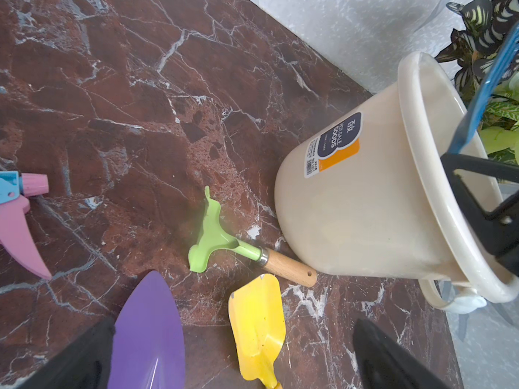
Q1. To get the yellow shovel sharp after focusing on the purple trowel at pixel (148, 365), would the focus have to move closer in?
A1. no

Q2. Using pixel coordinates with the origin at the top-left corner, does the yellow shovel have a smaller x value than the purple trowel?
A2. no

Q3. To move the view from the purple trowel over to the yellow shovel, should the camera pan left or right?
A3. right

Q4. In a per-half count of items, which half's total, right or left, does the cream bucket at pixel (369, 214) add to?
A4. right

